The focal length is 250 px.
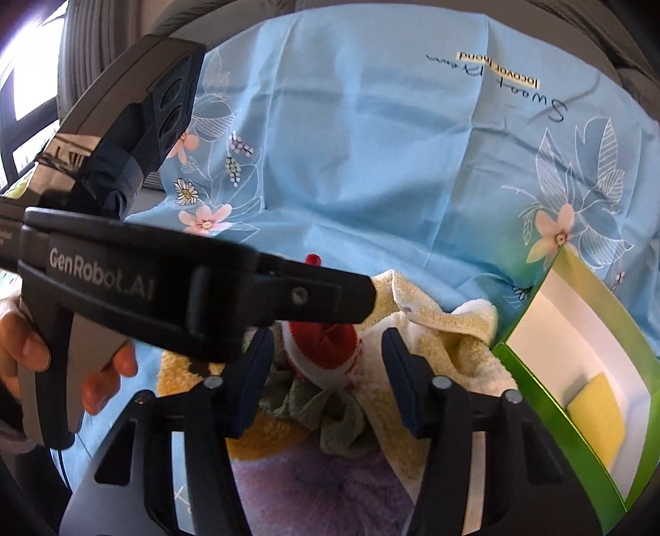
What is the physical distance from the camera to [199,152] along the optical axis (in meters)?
0.369

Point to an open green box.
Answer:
(536,396)

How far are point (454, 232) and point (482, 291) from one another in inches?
2.86

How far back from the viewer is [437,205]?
25.0 cm

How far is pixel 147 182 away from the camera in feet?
1.464

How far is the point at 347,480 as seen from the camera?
10.6 centimetres

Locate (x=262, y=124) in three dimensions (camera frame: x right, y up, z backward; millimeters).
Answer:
(-100, 212, -317)

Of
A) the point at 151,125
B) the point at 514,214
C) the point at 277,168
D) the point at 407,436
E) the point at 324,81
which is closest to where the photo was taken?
the point at 151,125

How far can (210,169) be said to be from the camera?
1.253 feet

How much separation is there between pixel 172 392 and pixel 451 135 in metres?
0.315

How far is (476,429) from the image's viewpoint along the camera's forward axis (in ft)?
0.205

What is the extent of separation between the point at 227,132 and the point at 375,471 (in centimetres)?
45.6

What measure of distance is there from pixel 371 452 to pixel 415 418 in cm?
6.9

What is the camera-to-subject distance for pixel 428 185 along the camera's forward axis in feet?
0.799

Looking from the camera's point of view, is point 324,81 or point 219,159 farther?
point 219,159

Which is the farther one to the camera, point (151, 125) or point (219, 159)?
point (219, 159)

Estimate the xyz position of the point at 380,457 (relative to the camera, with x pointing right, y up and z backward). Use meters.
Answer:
(0.027, -0.103, -0.109)

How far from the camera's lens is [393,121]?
24.1cm

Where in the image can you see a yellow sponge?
(597, 412)
